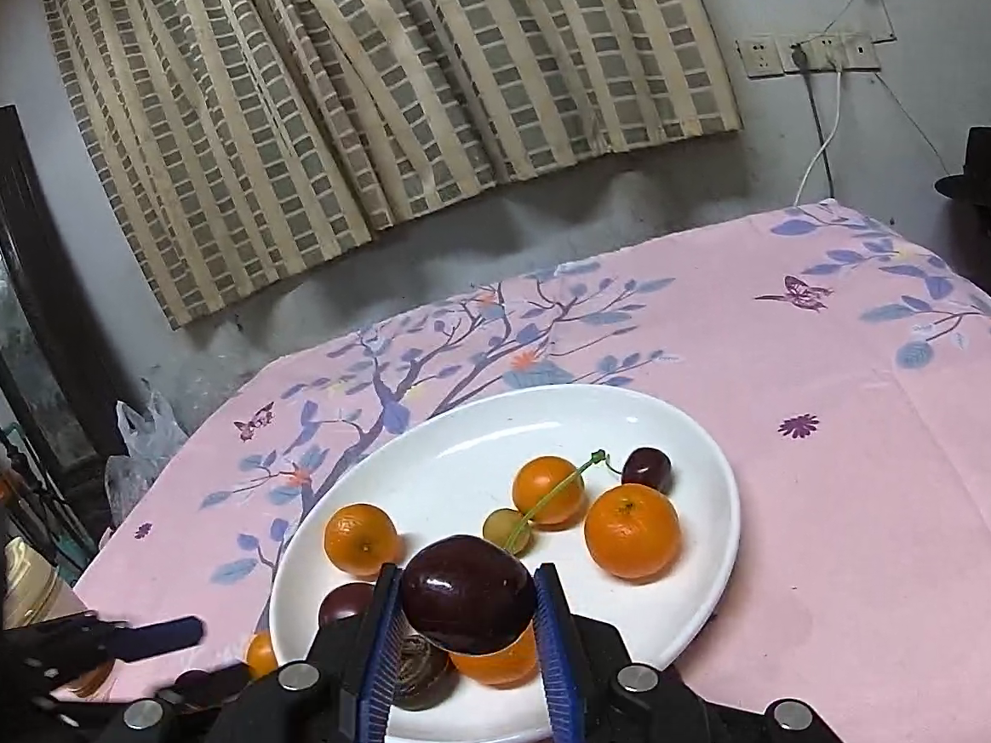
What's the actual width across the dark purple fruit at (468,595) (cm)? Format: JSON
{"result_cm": 3.0}
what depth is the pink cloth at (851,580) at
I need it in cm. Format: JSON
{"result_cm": 18.1}
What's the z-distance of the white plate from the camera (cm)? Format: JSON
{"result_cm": 36.3}
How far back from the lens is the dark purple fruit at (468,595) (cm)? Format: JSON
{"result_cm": 10.9}
